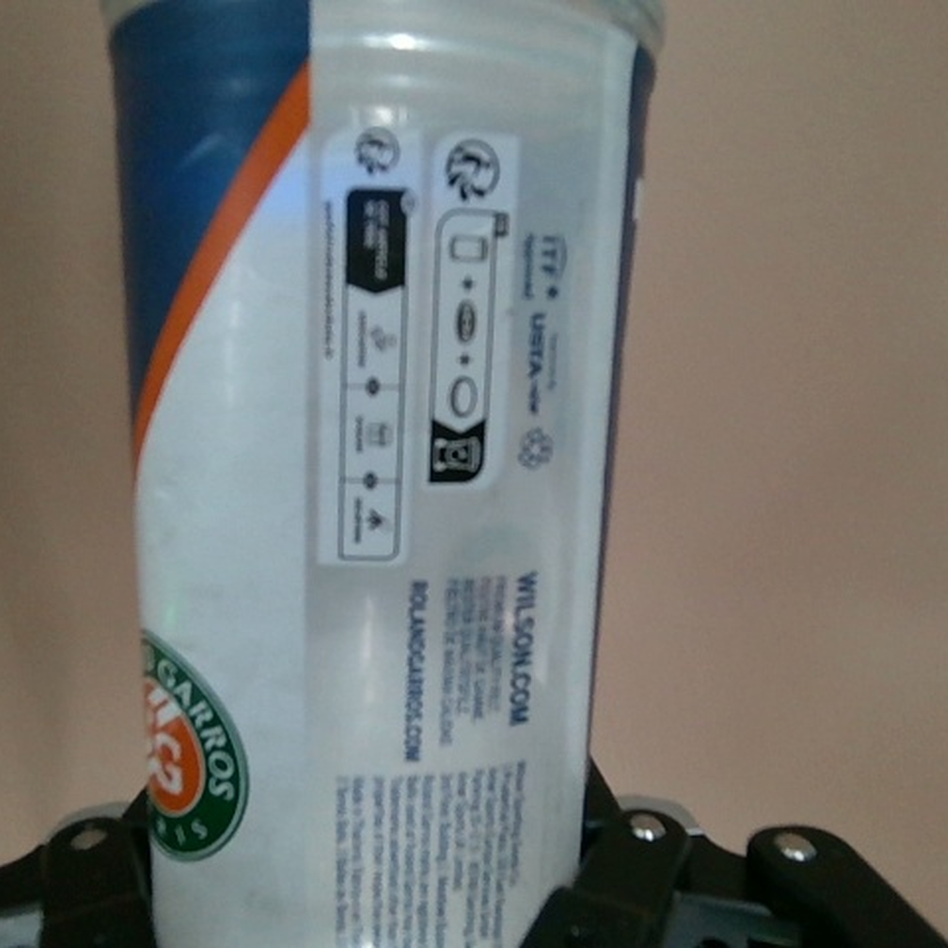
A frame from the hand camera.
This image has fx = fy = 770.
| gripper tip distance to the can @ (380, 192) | 0.123 m |
